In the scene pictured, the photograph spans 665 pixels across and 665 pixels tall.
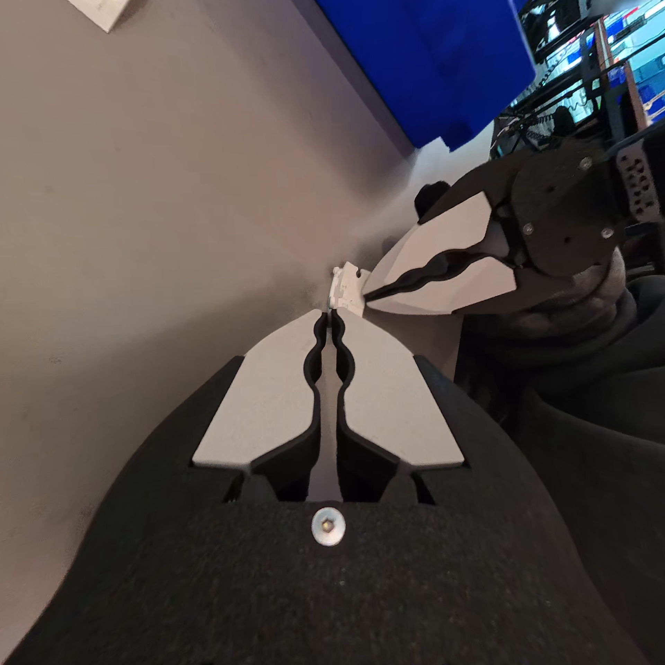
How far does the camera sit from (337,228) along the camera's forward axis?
0.197m

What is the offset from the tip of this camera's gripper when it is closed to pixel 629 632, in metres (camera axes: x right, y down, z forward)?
(0.196, 0.206, 0.040)

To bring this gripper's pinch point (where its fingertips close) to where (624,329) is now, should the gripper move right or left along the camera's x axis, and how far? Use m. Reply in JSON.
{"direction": "right", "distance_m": 0.311}

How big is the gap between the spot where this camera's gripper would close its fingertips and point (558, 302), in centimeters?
23.7

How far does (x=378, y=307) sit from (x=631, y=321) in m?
0.302

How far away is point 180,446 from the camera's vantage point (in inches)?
2.60

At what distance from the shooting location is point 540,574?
1.72 inches

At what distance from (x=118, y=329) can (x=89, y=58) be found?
0.382 ft

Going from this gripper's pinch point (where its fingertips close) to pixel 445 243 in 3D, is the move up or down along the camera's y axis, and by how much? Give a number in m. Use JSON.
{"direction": "up", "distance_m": 0.046}

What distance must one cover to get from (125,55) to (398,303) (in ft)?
0.604

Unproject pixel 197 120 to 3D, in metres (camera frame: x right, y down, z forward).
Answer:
(-0.070, -0.110, 0.144)

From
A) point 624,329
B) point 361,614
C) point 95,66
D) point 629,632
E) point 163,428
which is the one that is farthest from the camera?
point 624,329

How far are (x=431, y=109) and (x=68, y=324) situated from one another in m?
0.305

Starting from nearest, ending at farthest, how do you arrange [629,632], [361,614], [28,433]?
[361,614] < [28,433] < [629,632]

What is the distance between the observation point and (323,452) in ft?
0.537

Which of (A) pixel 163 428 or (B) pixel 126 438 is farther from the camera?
(B) pixel 126 438

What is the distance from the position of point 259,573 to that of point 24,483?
10.1 cm

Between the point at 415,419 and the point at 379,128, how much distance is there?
270 millimetres

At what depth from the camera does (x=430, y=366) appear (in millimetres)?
90

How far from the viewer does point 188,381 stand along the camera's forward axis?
125 mm

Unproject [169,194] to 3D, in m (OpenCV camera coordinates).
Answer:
(-0.076, -0.065, 0.131)

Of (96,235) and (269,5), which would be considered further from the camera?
(269,5)

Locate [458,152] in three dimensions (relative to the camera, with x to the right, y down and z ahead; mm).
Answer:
(159, -226, 352)

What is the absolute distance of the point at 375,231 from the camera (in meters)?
0.224

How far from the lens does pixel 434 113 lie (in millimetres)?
248

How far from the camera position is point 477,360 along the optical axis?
420mm

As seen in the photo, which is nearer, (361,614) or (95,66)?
(361,614)
